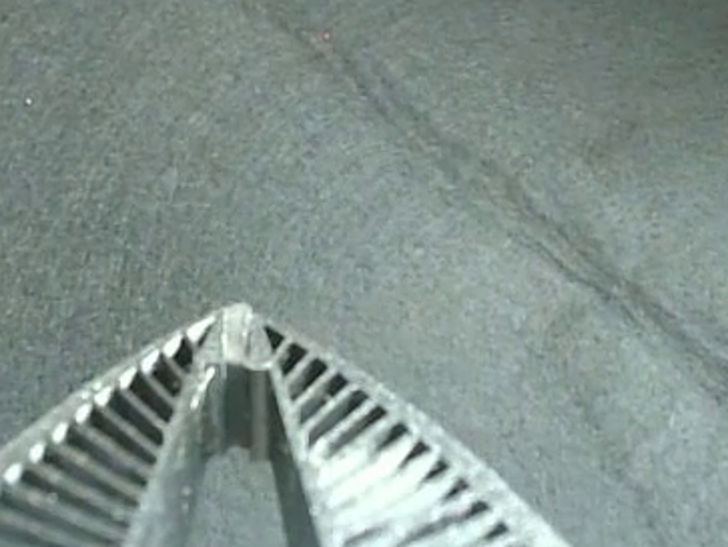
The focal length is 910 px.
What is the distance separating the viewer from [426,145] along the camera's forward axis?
224 millimetres

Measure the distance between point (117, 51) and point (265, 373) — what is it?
129 millimetres

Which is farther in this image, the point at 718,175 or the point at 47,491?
the point at 718,175

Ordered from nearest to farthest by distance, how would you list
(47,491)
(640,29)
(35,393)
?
(47,491)
(35,393)
(640,29)

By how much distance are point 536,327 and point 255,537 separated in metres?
0.077

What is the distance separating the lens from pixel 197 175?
205 millimetres

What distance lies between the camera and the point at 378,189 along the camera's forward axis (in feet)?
0.704

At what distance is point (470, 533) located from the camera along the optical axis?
92mm

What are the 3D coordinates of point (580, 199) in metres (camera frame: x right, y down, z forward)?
(0.053, -0.018, 0.227)

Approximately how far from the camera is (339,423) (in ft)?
0.356

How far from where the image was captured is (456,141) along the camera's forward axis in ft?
0.741

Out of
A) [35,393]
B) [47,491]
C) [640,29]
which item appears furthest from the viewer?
[640,29]

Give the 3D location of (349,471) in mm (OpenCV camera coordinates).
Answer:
(-2, 21, 100)

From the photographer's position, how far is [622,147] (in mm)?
237

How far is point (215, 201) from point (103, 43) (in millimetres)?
52

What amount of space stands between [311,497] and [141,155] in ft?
0.418

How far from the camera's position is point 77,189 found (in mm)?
197

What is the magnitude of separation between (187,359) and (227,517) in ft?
0.210

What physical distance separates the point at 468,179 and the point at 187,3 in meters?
0.085

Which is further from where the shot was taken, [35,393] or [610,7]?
[610,7]

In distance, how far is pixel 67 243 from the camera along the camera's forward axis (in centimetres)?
19.1

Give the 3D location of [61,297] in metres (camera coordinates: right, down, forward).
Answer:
(-0.062, 0.005, 0.186)

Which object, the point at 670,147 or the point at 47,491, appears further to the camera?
the point at 670,147
